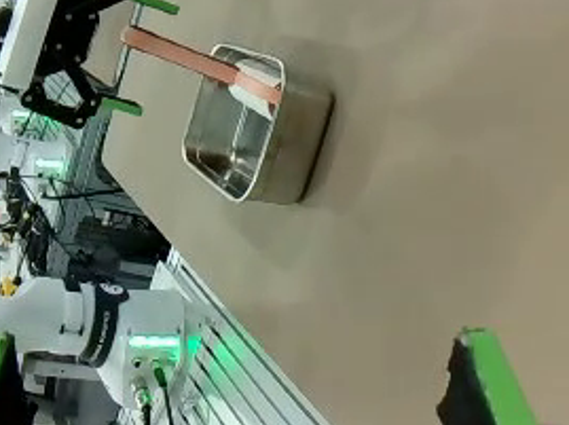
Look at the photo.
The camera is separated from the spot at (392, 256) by 54.3 cm.
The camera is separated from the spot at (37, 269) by 222.1 cm.
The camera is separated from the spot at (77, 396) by 360.6 cm.
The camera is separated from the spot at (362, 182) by 59.2 cm.
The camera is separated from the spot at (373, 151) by 58.9 cm.
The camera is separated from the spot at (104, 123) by 209.6 cm.
